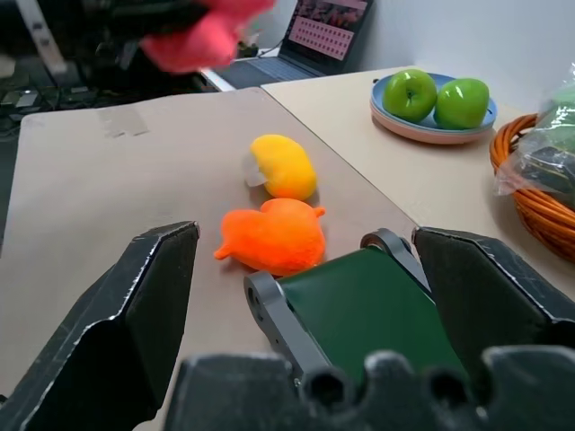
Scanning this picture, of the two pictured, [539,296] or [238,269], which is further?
[238,269]

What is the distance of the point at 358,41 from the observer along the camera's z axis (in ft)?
2.978

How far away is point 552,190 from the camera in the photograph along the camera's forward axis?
0.308 m

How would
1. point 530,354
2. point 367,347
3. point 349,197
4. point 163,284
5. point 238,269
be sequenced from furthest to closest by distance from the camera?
point 349,197, point 238,269, point 367,347, point 163,284, point 530,354

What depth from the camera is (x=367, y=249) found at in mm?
262

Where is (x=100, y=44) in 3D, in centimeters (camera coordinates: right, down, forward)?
(-12.9, -12.0, 24.8)

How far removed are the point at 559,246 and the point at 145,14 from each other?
394mm

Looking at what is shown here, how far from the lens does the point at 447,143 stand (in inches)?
19.93

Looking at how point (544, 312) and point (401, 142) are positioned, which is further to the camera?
point (401, 142)

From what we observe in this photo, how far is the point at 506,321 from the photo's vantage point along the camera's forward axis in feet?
0.214

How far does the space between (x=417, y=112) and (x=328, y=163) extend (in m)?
0.153

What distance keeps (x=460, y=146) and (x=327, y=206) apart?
0.871 feet

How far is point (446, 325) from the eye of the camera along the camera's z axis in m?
0.087

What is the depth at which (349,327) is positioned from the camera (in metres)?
0.206

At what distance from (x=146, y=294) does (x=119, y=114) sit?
0.562 meters

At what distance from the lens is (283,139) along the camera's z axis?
0.420 m

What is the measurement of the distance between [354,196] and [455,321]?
34.6cm

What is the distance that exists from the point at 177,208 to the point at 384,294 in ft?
0.794

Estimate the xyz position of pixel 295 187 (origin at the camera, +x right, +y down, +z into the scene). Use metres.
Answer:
(0.013, -0.029, 0.378)

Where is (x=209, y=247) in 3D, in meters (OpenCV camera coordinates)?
(-0.069, 0.031, 0.336)

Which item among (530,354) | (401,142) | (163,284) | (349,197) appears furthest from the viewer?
(401,142)

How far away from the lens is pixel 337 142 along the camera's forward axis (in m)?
0.535

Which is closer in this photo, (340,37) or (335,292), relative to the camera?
(335,292)
